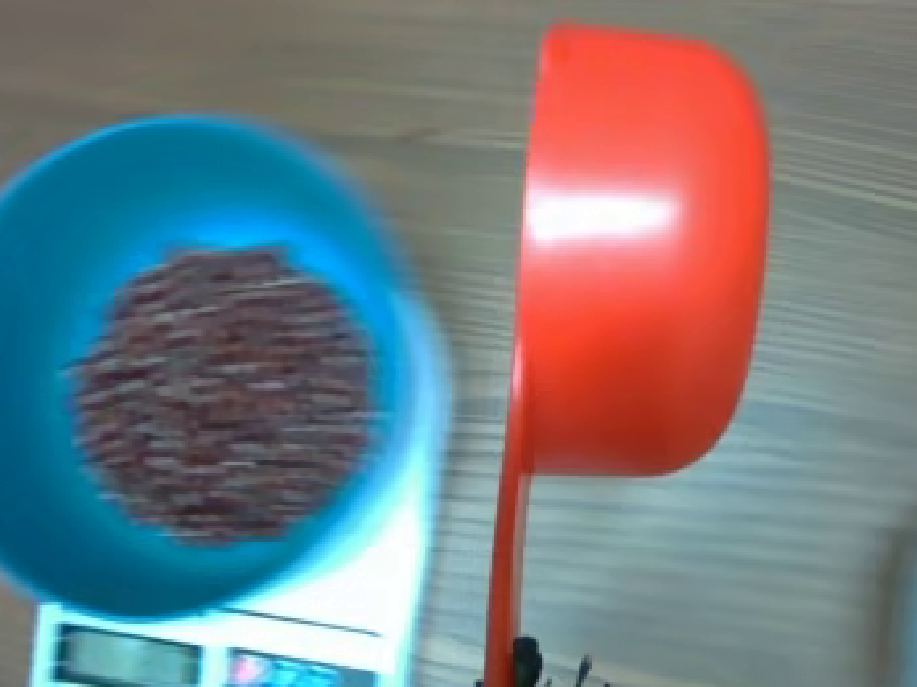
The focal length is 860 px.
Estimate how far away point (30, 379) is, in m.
0.32
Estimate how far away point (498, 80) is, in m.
0.39
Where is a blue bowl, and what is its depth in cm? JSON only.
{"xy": [170, 183], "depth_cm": 31.2}
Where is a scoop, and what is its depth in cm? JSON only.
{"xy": [651, 149], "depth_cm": 9.5}
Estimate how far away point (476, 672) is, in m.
0.36
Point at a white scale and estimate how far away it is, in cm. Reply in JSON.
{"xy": [262, 683], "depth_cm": 34.3}
